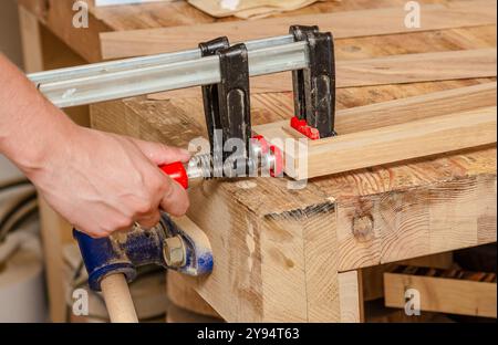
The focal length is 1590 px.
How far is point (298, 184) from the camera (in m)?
1.751
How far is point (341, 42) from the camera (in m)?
2.077
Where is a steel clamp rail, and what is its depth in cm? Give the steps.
Pixel: (163, 73)
Opposite edges: (39, 89), (307, 51)
Size in pixels = √((307 - 39)² + (89 - 51)²) = 271 px
True size ≈ 29.0 cm
Distance = focal length · true size / size in pixels = 1590 · 29.0 / 271 = 170.1 cm
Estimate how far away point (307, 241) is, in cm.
169.3
